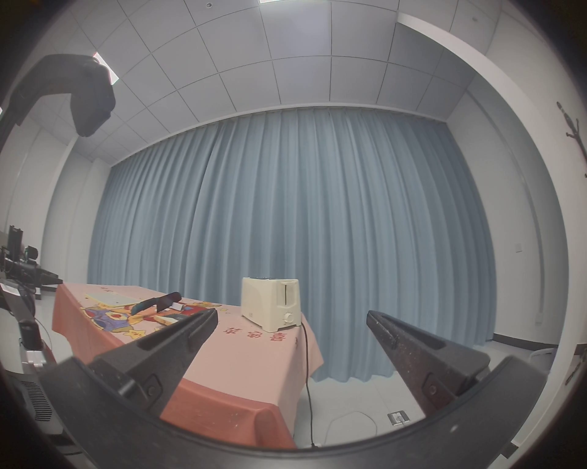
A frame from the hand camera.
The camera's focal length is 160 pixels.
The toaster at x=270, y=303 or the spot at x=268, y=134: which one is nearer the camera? the toaster at x=270, y=303
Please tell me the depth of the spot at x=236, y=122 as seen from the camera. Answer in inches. 64 inches
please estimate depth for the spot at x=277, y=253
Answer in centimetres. 124 centimetres
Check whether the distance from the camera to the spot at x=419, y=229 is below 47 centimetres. no
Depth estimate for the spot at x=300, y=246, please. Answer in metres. 1.22 metres
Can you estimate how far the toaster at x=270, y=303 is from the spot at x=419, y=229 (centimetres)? 133 centimetres
